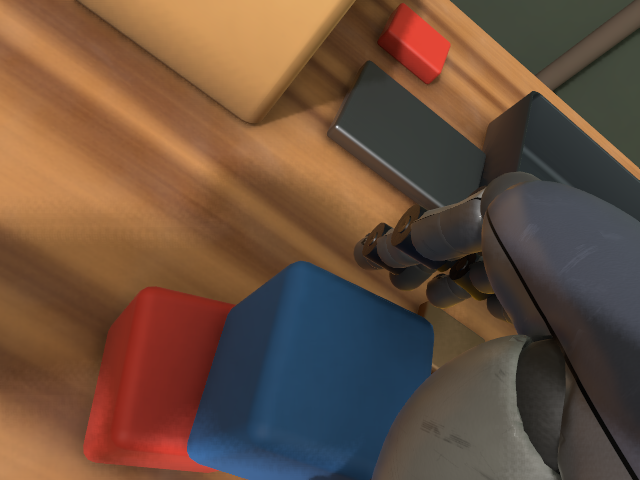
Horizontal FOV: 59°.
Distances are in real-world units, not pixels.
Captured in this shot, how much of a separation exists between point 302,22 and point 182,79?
0.09 metres

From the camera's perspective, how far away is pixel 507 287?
112mm

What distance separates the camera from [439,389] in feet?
0.33

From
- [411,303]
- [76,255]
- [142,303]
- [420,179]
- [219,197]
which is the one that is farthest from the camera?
[420,179]

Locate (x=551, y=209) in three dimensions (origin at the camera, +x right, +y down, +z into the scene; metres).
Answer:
(0.047, -0.006, 0.115)

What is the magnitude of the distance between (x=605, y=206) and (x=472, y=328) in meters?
0.27

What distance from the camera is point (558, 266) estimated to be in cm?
10.1

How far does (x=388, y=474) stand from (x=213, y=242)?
0.21 metres

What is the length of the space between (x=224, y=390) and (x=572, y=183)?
0.42m

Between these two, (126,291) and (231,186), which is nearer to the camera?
(126,291)

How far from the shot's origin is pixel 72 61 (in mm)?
303

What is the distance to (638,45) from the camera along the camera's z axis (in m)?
2.28

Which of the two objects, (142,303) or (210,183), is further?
(210,183)

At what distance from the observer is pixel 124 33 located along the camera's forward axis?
0.32 meters

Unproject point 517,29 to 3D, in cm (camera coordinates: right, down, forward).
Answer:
(83.0, -88.5, 239.2)

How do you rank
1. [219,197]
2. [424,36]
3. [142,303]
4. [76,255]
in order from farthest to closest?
1. [424,36]
2. [219,197]
3. [76,255]
4. [142,303]

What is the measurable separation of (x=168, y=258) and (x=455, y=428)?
0.711ft

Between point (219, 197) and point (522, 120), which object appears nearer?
point (219, 197)

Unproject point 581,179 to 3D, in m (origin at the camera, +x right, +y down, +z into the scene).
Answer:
(0.228, -0.053, 0.497)

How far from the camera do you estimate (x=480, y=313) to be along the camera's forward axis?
389 mm

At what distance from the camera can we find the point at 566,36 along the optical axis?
2.35 m

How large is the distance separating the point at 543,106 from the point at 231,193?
27.8 centimetres

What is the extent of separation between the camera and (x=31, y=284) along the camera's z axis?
24.9 centimetres
